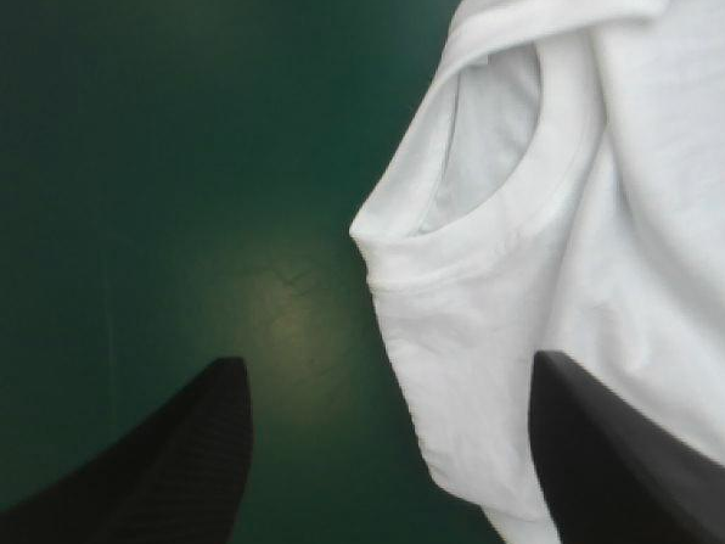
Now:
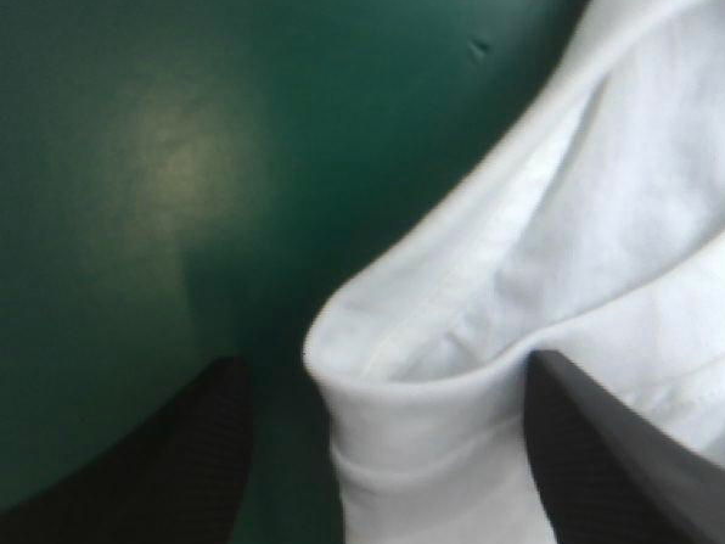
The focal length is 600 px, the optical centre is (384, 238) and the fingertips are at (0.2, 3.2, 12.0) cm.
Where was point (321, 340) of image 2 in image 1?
[357, 225]
